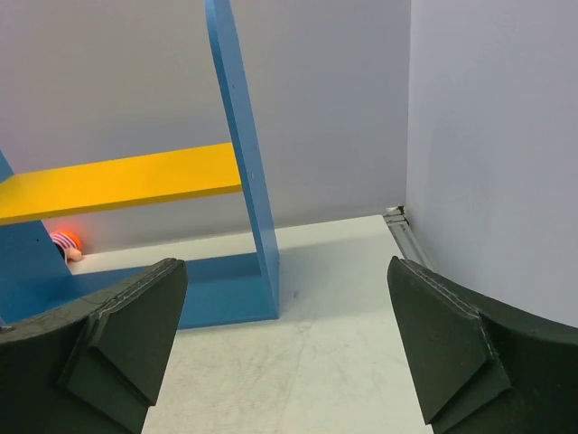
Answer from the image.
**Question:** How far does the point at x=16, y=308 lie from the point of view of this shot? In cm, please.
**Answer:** That's 66.5 cm.

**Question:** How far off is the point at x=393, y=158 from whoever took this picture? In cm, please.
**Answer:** Roughly 86.4 cm.

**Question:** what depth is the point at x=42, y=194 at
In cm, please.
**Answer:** 58.6 cm from the camera.

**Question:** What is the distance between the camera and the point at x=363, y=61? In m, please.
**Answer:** Around 0.748 m.

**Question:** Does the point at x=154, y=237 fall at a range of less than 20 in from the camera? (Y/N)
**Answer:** N.

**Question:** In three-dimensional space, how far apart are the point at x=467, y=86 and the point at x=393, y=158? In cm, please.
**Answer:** 33.5 cm

